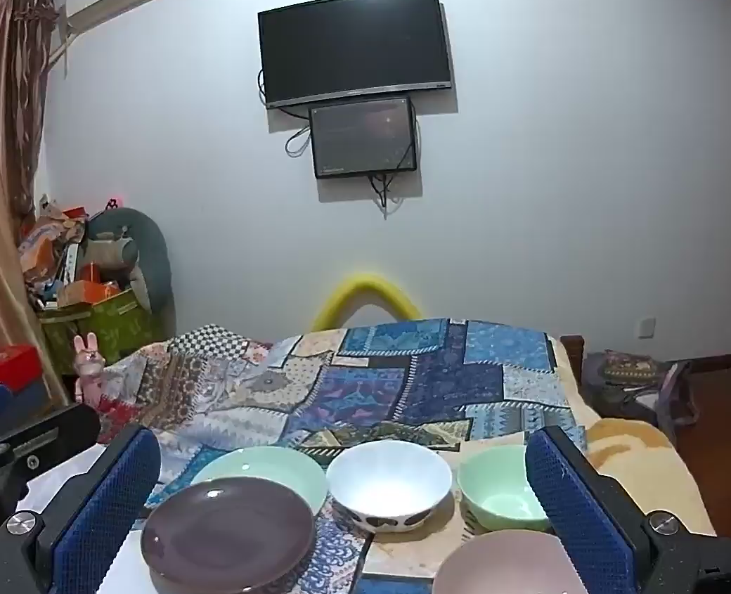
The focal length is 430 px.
Camera-to-point at (153,36) range?
A) 1.58 m
B) 3.10 m
C) 0.80 m
A
Is the point at (39,148) or the point at (360,50) the nearer one?
A) the point at (360,50)
B) the point at (39,148)
A
Pick the nearer of the point at (422,102) and the point at (425,564).
A) the point at (425,564)
B) the point at (422,102)
A
Please determine whether the point at (678,471) is closer to the camera than the point at (48,287).
A) No
B) Yes
B
